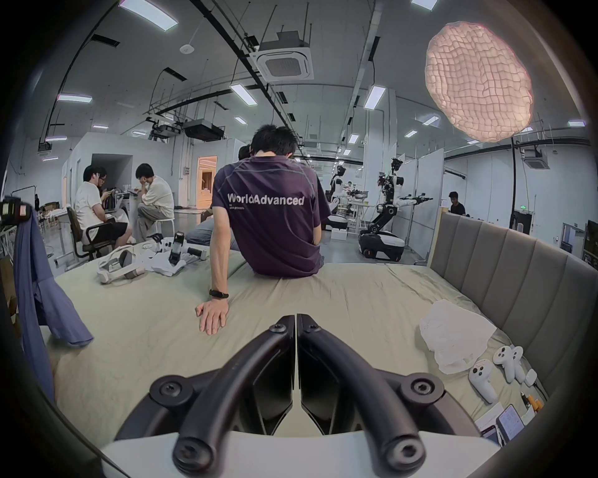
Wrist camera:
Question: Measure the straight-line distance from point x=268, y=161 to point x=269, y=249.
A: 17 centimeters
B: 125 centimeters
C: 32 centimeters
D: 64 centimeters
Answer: C

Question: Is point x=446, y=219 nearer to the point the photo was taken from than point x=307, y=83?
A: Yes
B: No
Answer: A

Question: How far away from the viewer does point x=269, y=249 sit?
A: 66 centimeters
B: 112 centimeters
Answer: A

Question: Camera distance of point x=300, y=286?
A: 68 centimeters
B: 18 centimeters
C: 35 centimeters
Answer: A

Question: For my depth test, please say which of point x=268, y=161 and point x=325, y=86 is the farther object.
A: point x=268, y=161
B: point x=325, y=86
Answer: B

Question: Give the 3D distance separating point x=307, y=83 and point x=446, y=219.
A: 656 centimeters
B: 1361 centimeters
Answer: A

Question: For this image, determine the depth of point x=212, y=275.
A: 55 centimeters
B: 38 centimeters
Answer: A

